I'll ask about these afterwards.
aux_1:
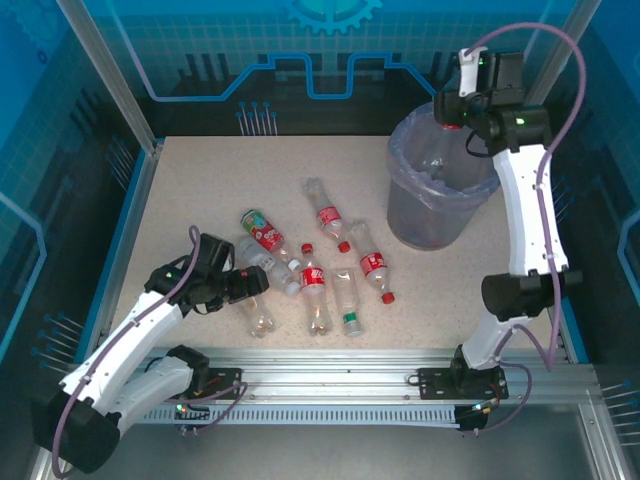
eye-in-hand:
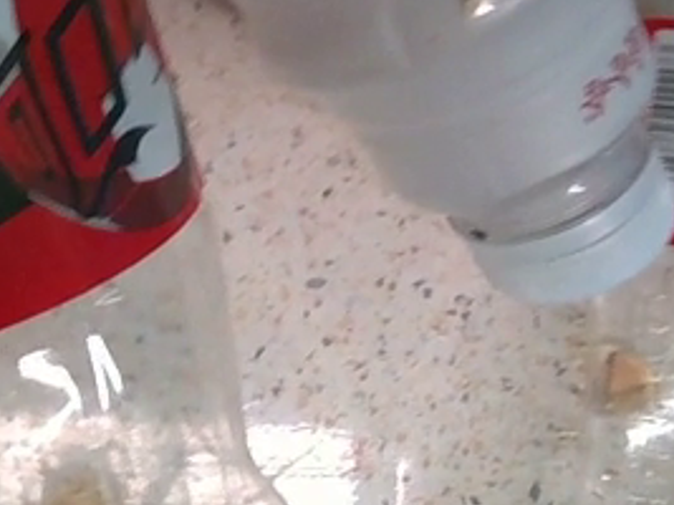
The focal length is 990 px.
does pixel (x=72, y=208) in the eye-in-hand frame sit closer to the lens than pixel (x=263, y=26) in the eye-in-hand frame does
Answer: Yes
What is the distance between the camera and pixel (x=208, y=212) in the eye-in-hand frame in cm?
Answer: 20.0 centimetres
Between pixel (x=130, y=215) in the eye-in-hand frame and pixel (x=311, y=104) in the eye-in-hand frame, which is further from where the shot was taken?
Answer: Pixel (x=311, y=104) in the eye-in-hand frame
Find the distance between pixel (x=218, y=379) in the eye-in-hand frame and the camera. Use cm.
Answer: 20.9 centimetres
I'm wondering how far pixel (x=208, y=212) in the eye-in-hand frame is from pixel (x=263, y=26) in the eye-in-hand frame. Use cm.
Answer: 5.1 centimetres
